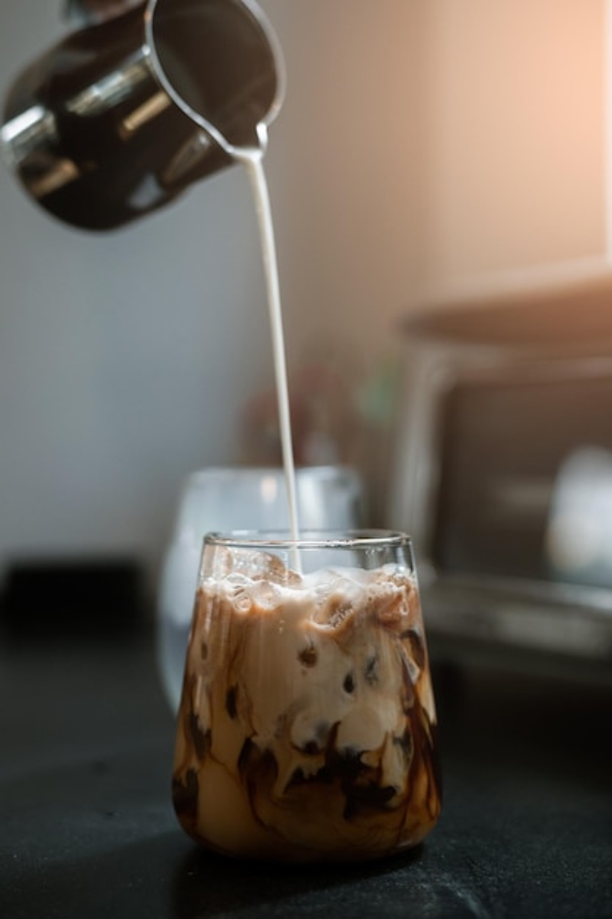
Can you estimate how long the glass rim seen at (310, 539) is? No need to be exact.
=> 0.07 m
